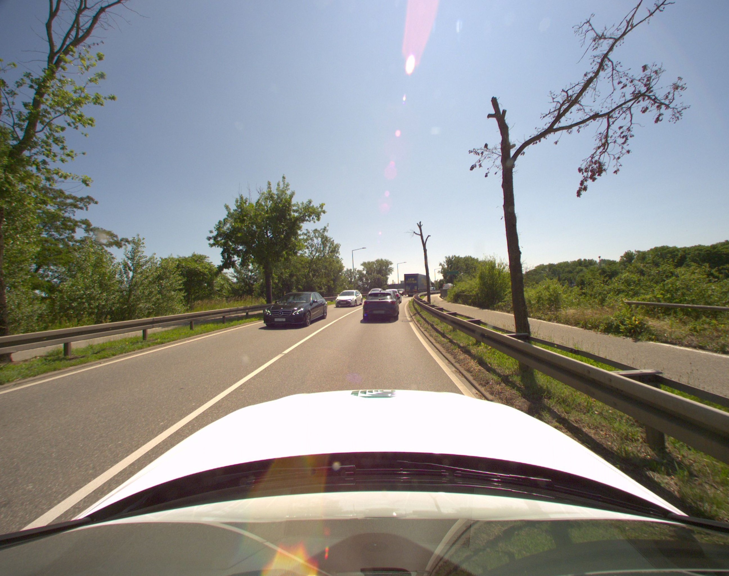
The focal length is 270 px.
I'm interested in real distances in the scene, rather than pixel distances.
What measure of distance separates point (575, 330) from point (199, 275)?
82.0 feet

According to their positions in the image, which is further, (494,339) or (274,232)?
(274,232)

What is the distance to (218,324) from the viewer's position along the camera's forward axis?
12.1m

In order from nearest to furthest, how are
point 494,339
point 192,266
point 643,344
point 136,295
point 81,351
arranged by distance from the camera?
point 494,339 < point 643,344 < point 81,351 < point 136,295 < point 192,266

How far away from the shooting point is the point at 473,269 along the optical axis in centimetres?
1709

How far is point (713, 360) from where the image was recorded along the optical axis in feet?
14.1

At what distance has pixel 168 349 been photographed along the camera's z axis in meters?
7.46

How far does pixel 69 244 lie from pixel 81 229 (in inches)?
64.1

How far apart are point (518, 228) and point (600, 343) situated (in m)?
3.06

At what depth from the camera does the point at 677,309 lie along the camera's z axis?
6704mm

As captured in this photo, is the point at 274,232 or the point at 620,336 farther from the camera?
the point at 274,232

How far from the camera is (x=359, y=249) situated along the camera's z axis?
4825 cm

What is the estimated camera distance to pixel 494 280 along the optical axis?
49.4ft

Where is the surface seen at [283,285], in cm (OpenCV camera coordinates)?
(-916, -9, 2920)

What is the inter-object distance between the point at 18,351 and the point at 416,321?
10.8m

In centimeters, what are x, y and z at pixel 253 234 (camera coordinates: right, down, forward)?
(-686, -302, 1615)

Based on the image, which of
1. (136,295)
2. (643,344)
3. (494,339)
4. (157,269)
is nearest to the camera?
(494,339)

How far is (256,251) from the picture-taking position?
54.0ft

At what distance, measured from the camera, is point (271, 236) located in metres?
18.2

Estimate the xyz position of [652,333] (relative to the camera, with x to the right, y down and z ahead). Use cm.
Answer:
(609, 101, 589)

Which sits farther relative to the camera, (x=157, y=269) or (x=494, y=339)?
(x=157, y=269)

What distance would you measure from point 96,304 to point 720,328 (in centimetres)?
1934

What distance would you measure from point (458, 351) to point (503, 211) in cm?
301
